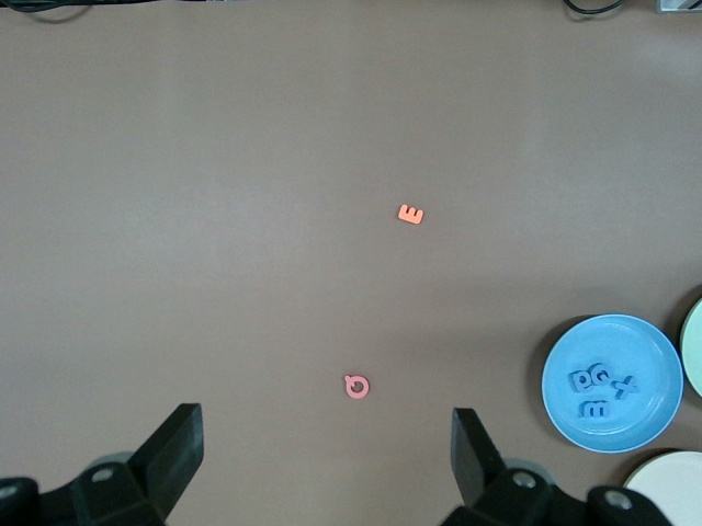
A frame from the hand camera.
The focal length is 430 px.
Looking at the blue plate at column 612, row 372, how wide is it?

About 19.8 centimetres, judging by the image.

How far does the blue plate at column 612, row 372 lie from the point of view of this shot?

60.9 centimetres, roughly.

